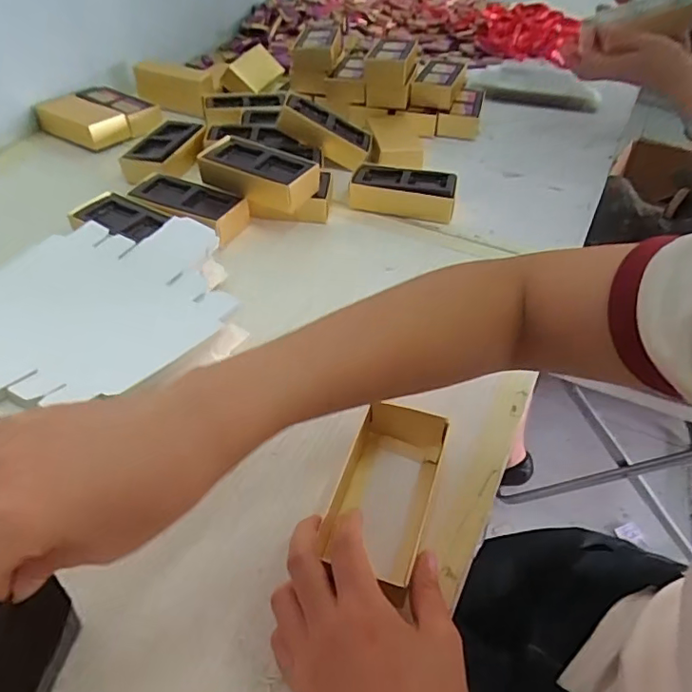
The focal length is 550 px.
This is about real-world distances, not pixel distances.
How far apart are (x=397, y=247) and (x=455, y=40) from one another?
728 millimetres

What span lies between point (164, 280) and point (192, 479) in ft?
0.844

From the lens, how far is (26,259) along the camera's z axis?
1.475ft

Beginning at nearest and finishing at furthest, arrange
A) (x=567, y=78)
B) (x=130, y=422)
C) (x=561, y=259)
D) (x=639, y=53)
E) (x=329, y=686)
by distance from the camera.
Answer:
1. (x=130, y=422)
2. (x=329, y=686)
3. (x=561, y=259)
4. (x=639, y=53)
5. (x=567, y=78)

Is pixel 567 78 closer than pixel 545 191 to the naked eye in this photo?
No

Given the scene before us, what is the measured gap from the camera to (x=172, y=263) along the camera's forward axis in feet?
1.486

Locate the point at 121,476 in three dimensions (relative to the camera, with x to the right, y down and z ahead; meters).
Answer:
(-0.084, 0.049, 0.206)

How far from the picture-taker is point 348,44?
37.92 inches

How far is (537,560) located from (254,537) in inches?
12.33

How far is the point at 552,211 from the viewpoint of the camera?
2.075 feet

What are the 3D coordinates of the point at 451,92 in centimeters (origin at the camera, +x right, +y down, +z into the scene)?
(14.5, -34.9, 75.7)

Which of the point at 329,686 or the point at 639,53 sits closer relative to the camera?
the point at 329,686

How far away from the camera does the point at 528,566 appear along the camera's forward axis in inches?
20.34

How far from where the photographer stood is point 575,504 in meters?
1.168

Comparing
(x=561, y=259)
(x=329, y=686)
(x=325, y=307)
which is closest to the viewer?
(x=329, y=686)

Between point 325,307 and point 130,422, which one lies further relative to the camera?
point 325,307

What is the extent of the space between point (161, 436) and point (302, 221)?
16.10 inches

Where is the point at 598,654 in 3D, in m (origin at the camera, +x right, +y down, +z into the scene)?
(0.182, 0.223, 0.397)

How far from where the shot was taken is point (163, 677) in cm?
28.1

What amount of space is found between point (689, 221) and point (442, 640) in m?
0.814

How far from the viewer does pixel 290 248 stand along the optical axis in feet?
1.832

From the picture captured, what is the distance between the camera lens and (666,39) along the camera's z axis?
665 mm

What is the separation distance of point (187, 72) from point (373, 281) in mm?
464
